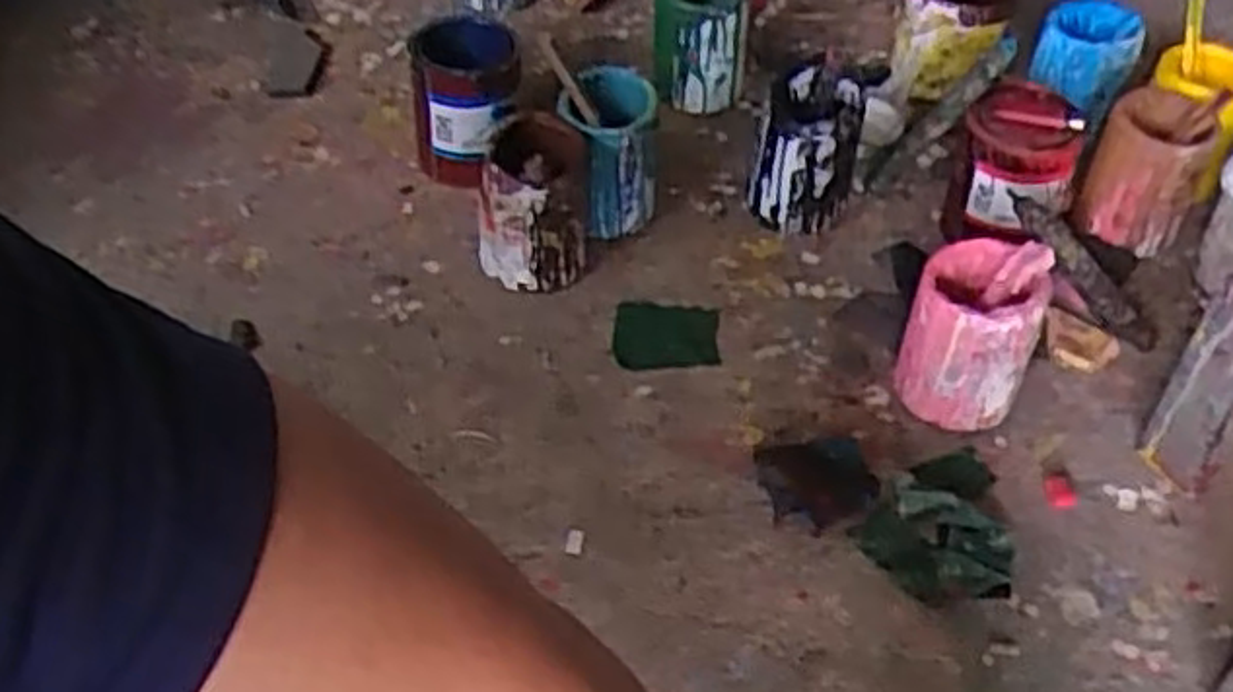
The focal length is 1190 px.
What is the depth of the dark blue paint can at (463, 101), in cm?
118.0
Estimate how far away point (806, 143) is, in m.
1.13
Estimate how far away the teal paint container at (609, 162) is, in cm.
114.8
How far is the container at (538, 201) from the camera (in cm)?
109.7
